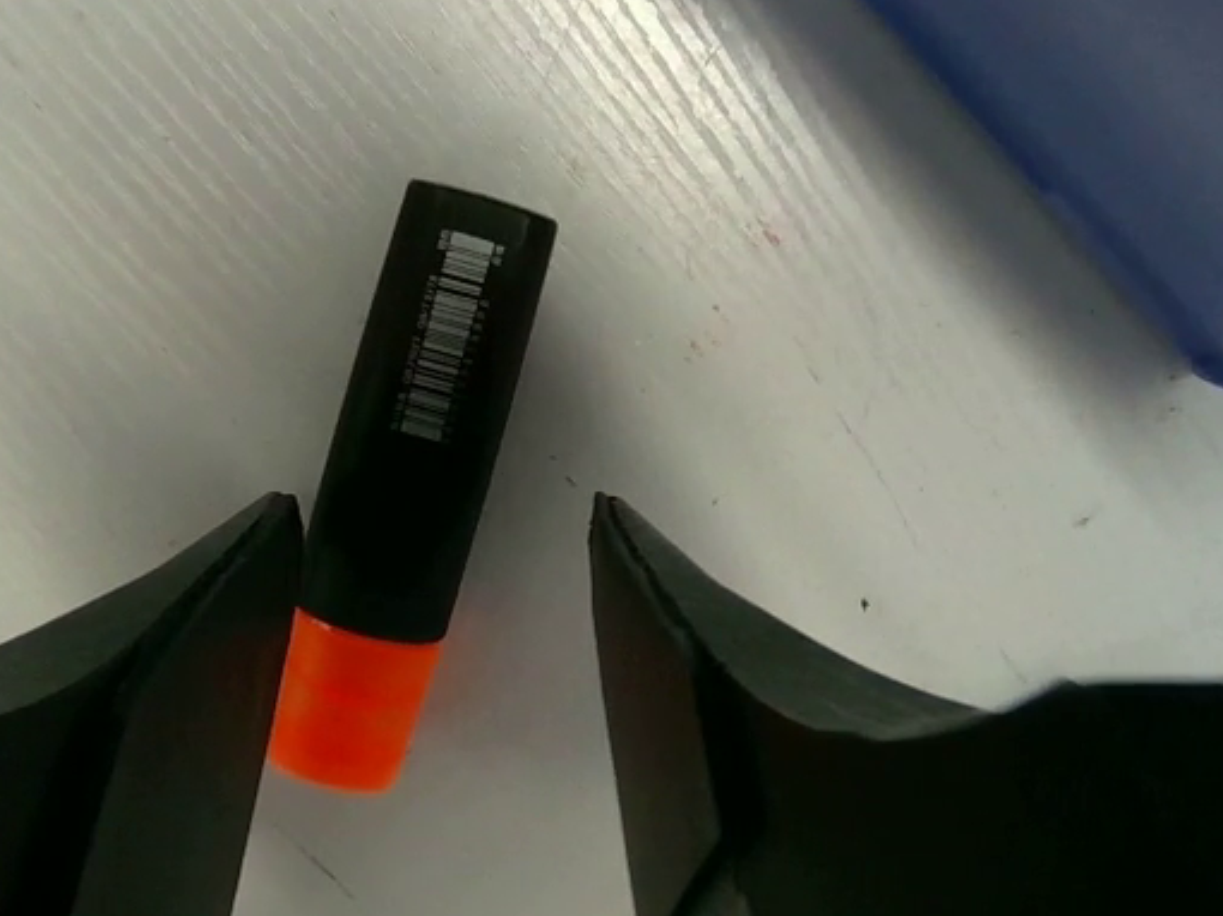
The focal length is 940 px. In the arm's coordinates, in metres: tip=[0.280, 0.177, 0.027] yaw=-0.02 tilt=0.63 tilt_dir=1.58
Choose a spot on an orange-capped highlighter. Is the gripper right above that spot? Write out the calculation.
Orange-capped highlighter: at (425, 420)
Going straight down, the gripper lands at: (443, 512)
Gap right in the image ≈ -0.003 m
Gap up in the image ≈ 0.016 m
Image right, in the arm's axes = (cos(yaw), sin(yaw)) = (cos(-0.02), sin(-0.02)) = (1.000, -0.020)
Image up, in the arm's axes = (-sin(yaw), cos(yaw)) = (0.020, 1.000)
Move = gap right * image right + gap up * image up = -0.003 * (1.000, -0.020) + 0.016 * (0.020, 1.000) = (-0.003, 0.016) m
Target = tip + move = (0.280, 0.177) + (-0.003, 0.016) = (0.277, 0.193) m
Distance to move = sqrt((-0.003)^2 + 0.016^2) = 0.016 m
Lined up (within 0.02 m)? 0.016 < 0.02, so yes
